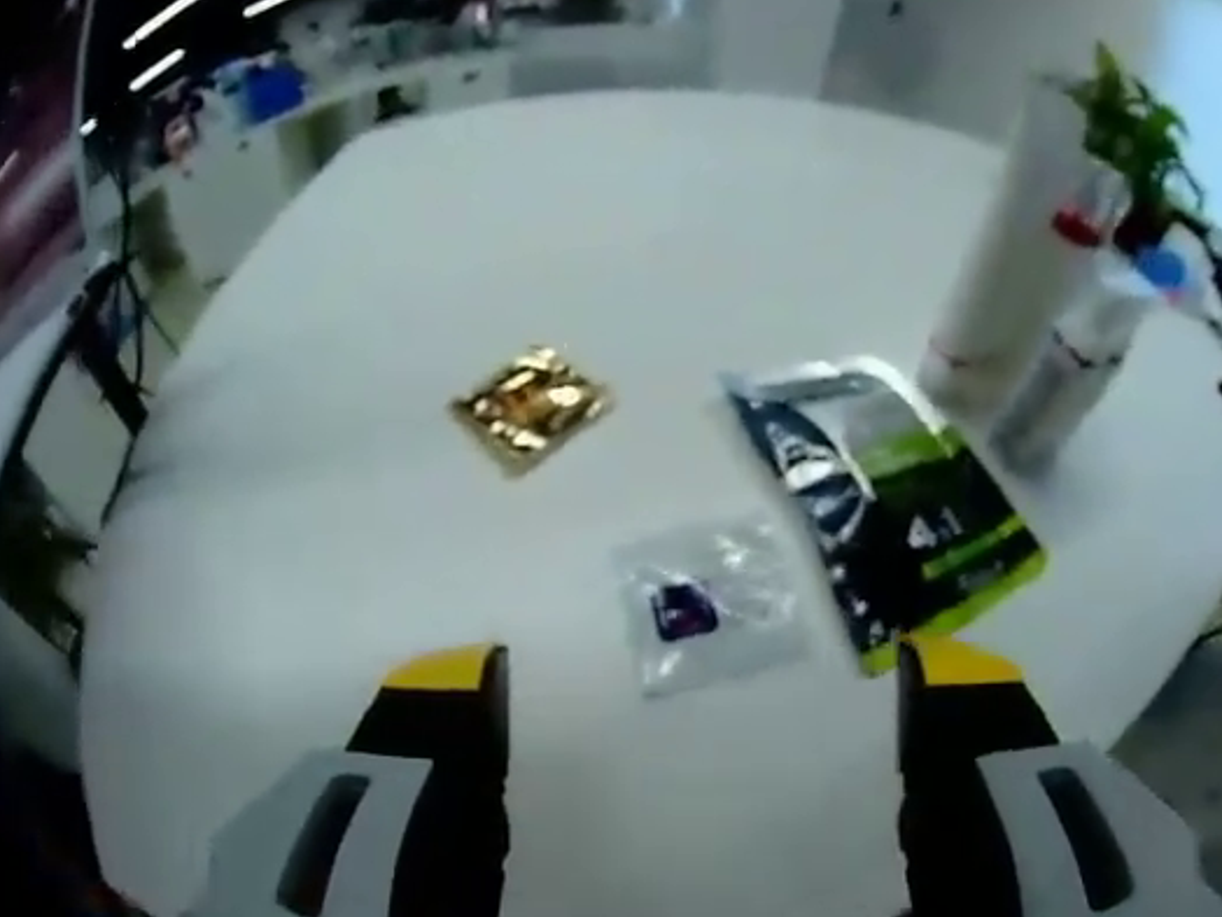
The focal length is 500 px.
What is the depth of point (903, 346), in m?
0.298
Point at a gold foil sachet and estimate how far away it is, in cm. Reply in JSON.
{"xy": [528, 407], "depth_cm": 23.9}
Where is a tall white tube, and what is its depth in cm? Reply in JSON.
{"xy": [1013, 248], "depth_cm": 18.5}
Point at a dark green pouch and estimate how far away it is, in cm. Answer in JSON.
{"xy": [885, 507], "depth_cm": 20.9}
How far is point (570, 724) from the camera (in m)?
0.146
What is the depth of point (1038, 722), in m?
0.062
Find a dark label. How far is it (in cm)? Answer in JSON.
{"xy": [705, 600], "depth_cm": 18.0}
